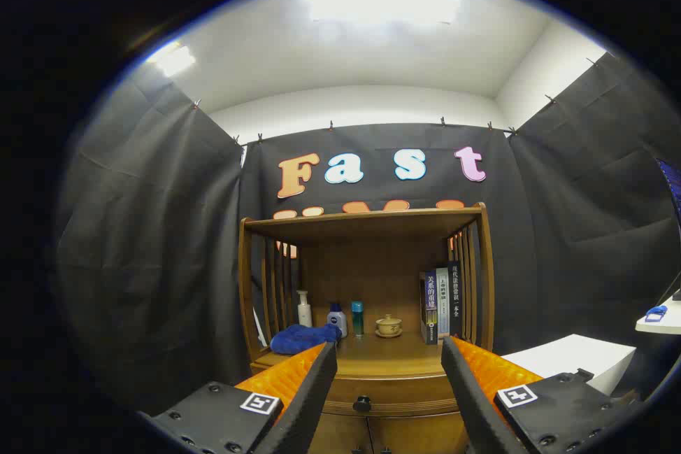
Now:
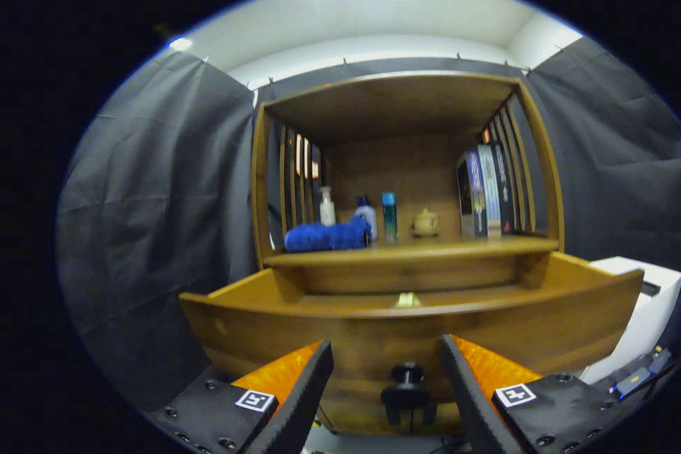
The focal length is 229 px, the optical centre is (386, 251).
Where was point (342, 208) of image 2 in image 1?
[318, 305]
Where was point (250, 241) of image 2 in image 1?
[233, 309]
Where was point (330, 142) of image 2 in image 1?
[306, 243]
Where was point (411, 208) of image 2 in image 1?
[377, 310]
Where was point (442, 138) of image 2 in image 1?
[410, 243]
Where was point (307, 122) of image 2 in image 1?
[286, 234]
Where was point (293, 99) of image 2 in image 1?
[272, 225]
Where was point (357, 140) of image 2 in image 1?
[332, 242]
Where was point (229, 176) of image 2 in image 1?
[215, 245]
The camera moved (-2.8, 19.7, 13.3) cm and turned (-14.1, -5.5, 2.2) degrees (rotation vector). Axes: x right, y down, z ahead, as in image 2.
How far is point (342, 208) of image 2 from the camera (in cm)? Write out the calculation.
In image 1: (318, 305)
Lens distortion: too large to triangulate
Depth by eye ~ 75.4 cm
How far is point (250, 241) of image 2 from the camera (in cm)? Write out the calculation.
In image 1: (233, 309)
Lens distortion: too large to triangulate
Depth by eye ~ 108.5 cm
